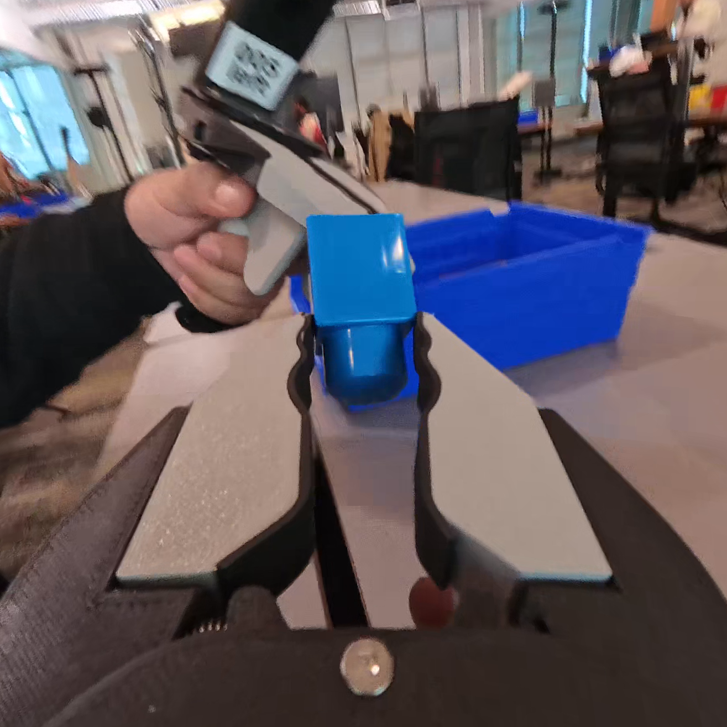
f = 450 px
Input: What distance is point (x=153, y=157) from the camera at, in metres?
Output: Roughly 3.471 m from the viewpoint.
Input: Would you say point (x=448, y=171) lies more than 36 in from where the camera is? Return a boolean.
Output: true
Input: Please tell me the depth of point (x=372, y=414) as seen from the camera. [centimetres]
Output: Approximately 37.2 cm.
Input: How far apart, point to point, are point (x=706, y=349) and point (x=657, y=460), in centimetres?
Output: They're about 16.6 cm apart.
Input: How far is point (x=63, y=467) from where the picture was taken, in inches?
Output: About 67.6 in.
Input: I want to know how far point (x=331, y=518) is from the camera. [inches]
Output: The camera is 11.1 in from point (x=331, y=518).
